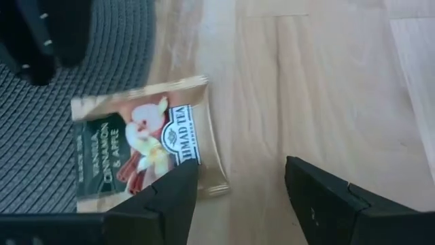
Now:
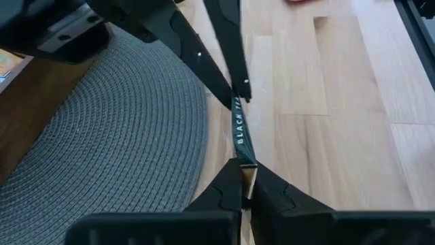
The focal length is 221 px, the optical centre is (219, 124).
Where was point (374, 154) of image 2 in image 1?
[366, 57]
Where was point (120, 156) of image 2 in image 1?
hidden
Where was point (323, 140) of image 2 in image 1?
[299, 44]
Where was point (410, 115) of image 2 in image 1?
[418, 6]
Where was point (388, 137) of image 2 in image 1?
[386, 35]
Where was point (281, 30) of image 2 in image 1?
out of view
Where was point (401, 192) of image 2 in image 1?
[399, 100]
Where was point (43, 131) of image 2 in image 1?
out of view
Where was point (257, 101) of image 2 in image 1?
[215, 2]
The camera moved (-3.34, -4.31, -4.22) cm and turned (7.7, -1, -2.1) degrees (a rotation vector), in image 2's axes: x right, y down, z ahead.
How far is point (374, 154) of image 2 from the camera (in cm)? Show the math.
In image 1: (366, 57)
Lens distortion: small
Without the rotation = (366, 57) rotated by (-7.7, 1, 2.1) degrees = (369, 93)
Parallax in y = 93 - 154 = -61 px
Pixels from centre = 93 - 124 = -31 px
Depth = (focal length · move down - pixels from centre · move ahead) / parallax = (221 · (-4.31) - (-31) · (-4.22)) / (-61) = (-952.51 - 130.82) / (-61) = -1083.33 / (-61) = 17.8 cm
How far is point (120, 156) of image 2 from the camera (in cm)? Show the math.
In image 1: hidden, so can't triangulate
Depth by eye ≈ 19.5 cm
